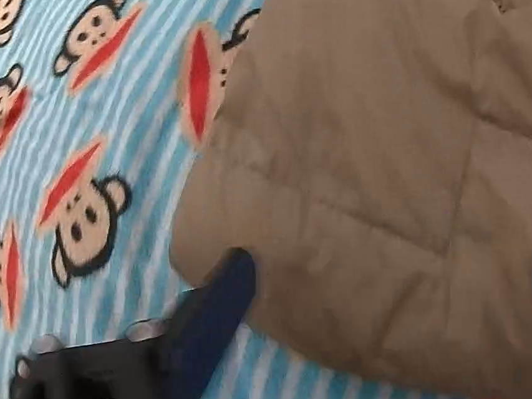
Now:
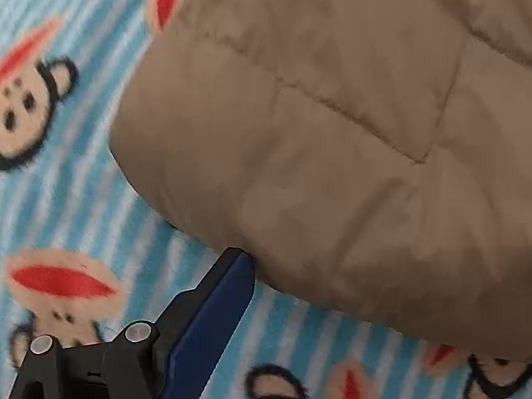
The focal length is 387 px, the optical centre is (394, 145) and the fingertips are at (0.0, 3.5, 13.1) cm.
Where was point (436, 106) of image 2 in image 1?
[451, 199]
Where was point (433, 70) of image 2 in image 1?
[444, 165]
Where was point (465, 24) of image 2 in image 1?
[471, 109]
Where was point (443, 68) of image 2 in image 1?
[454, 160]
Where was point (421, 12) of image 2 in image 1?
[427, 108]
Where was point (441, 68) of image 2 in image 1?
[452, 161]
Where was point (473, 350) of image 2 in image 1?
out of view
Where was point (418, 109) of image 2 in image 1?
[434, 205]
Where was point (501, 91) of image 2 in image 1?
[511, 172]
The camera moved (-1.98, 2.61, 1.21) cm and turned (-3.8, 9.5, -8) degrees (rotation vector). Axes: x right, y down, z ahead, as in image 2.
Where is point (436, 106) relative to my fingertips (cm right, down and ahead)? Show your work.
Same point in image 1: (451, 199)
Lens distortion: small
Without the rotation = (451, 199) rotated by (3.8, -9.5, 8) degrees = (380, 176)
Disparity in y = 176 - 106 = 70 px
Pixels from centre = 176 - 145 = 31 px
Depth = (focal length · move down - pixels from centre · move ahead) / disparity = (387 · 2.61 - 31 · 1.21) / 70 = (1010.07 - 37.51) / 70 = 972.56 / 70 = 13.9 cm
Right of the camera = (x - centre x) · depth / focal length = (436 - 394) · 13.9 / 387 = 1.5 cm
Down from the camera = (y - centre y) · depth / focal length = (106 - 145) · 13.9 / 387 = -1.4 cm
Offset = (right, down, depth) - fingertips = (1.5, -1.4, 13.9) - (0.0, 3.5, 13.1) = (1.5, -4.9, 0.8) cm
Is that point where the fingertips would close? no
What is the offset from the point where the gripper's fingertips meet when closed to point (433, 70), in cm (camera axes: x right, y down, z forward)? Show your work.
Same point in image 1: (444, 165)
Lens distortion: small
Without the rotation = (444, 165) rotated by (3.8, -9.5, 8) degrees = (378, 142)
Disparity in y = 142 - 70 = 72 px
Pixels from centre = 142 - 145 = -3 px
Depth = (focal length · move down - pixels from centre · move ahead) / disparity = (387 · 2.61 - (-3) · 1.21) / 72 = (1010.07 - (-3.63)) / 72 = 1013.7 / 72 = 14.1 cm
Right of the camera = (x - centre x) · depth / focal length = (433 - 394) · 14.1 / 387 = 1.4 cm
Down from the camera = (y - centre y) · depth / focal length = (70 - 145) · 14.1 / 387 = -2.7 cm
Offset = (right, down, depth) - fingertips = (1.4, -2.7, 14.1) - (0.0, 3.5, 13.1) = (1.4, -6.2, 1.0) cm
Is that point where the fingertips would close? no
